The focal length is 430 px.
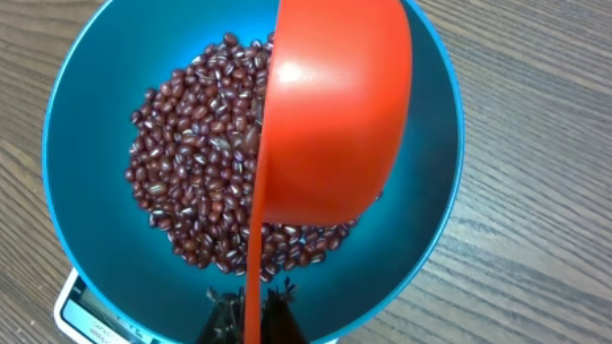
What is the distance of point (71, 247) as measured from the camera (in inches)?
6.38

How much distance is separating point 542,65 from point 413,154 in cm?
12.7

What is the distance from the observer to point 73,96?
7.01 inches

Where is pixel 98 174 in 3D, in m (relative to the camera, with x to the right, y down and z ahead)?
(-0.098, 0.001, 0.193)

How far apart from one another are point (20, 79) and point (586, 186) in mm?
369

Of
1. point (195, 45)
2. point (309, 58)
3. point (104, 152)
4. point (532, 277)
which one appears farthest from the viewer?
point (532, 277)

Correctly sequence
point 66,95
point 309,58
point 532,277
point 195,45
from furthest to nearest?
point 532,277 → point 195,45 → point 66,95 → point 309,58

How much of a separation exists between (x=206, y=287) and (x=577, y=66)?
0.787 feet

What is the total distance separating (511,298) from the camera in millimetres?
243

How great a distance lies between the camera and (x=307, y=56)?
10.0cm

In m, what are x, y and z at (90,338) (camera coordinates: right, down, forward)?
(-0.127, 0.098, 0.242)

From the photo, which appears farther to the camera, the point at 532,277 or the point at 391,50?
the point at 532,277

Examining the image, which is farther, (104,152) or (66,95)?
(104,152)

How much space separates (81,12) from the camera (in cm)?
29.3

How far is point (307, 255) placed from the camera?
20.9cm

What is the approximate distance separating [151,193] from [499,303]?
0.194m

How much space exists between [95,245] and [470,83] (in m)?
0.222

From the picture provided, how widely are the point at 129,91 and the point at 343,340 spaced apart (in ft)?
0.585

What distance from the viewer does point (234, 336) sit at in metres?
0.071

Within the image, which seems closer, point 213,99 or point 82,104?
point 82,104

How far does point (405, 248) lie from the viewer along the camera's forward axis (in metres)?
0.168

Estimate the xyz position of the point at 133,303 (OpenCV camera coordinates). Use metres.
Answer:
(-0.068, 0.052, 0.163)

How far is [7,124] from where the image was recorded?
11.19 inches
